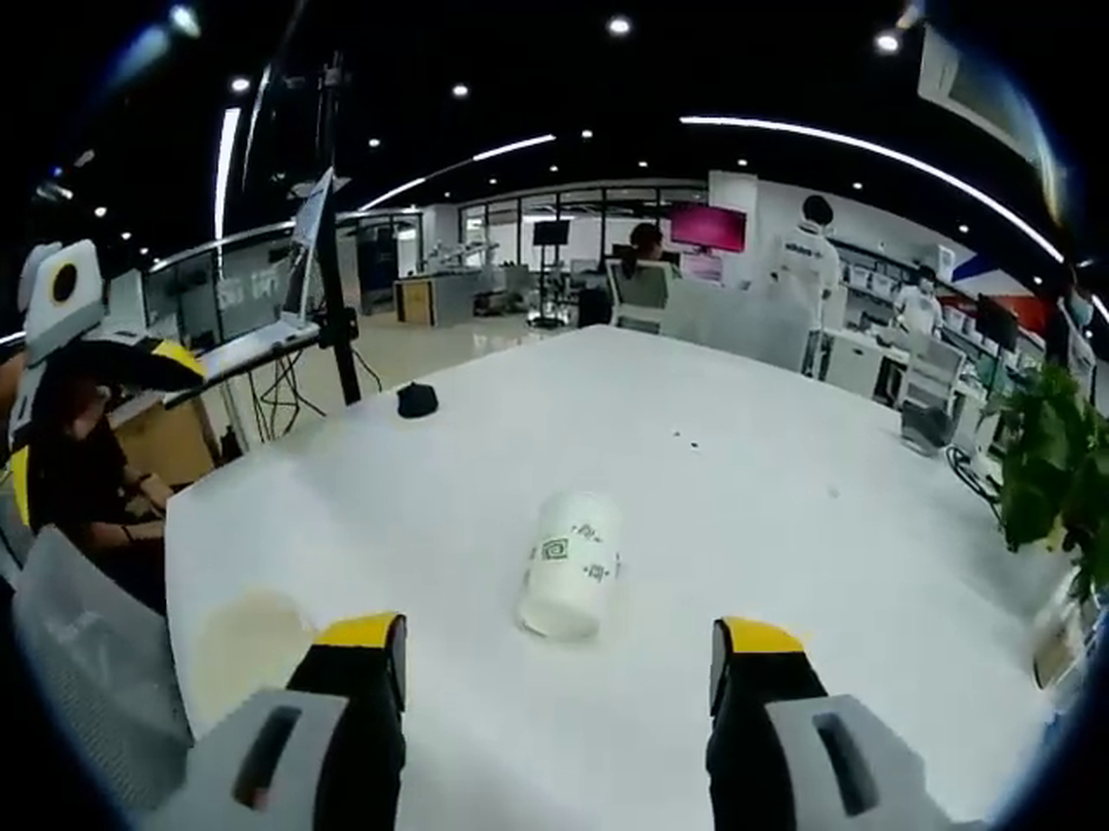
* **the white paper cup at (576, 553) width across:** 55mm.
* **the white paper cup at (576, 553) depth from viewpoint:** 216mm.
